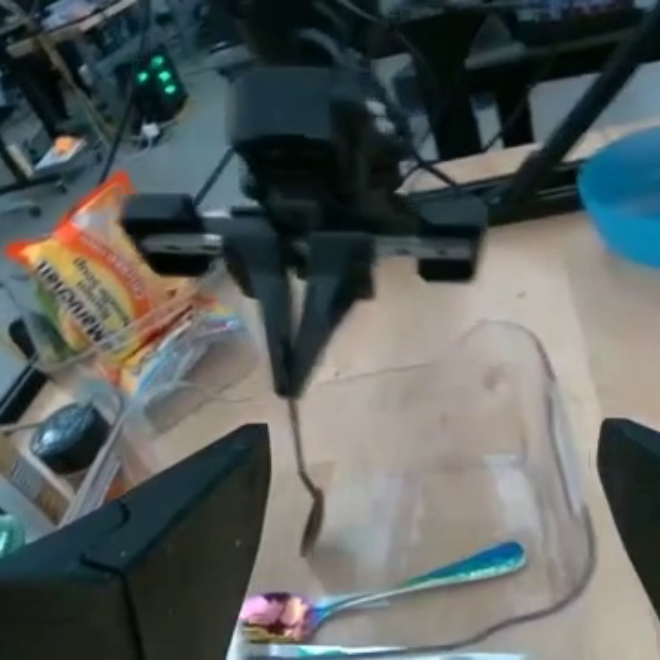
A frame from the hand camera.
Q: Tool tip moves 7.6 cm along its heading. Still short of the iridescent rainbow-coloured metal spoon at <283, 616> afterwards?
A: Yes.
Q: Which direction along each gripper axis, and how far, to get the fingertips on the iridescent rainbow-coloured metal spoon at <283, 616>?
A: Left: 6.2 cm, down: 20.5 cm and forward: 16.0 cm.
